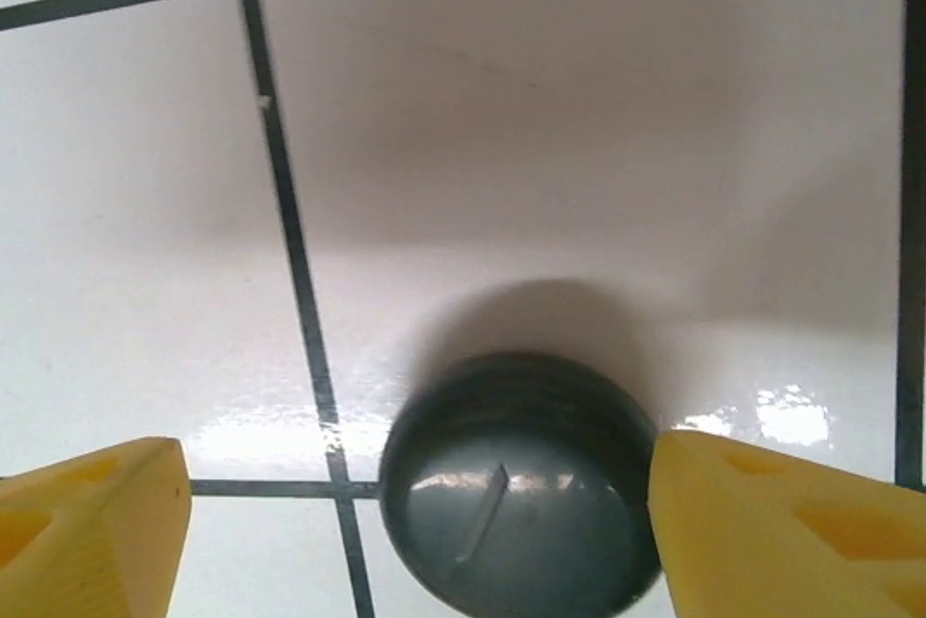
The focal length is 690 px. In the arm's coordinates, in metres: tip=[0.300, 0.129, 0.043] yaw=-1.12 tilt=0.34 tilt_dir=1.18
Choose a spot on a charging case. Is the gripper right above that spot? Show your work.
Charging case: pixel (525, 489)
Spot straight below the gripper: (448, 394)
Gap right in the picture ~ 0.014 m
Gap up in the picture ~ -0.013 m
Picture right, in the arm's axes = (cos(yaw), sin(yaw)) = (cos(-1.12), sin(-1.12)) = (0.436, -0.900)
Picture up, in the arm's axes = (-sin(yaw), cos(yaw)) = (0.900, 0.436)
Move = gap right * picture right + gap up * picture up = 0.014 * (0.436, -0.900) + (-0.013) * (0.900, 0.436) = (-0.006, -0.018) m
New position = tip + move = (0.300, 0.129) + (-0.006, -0.018) = (0.294, 0.111) m
Distance to move = sqrt((-0.006)**2 + (-0.018)**2) = 0.019 m
Lined up (within 0.02 m)? 0.019 < 0.02, so yes
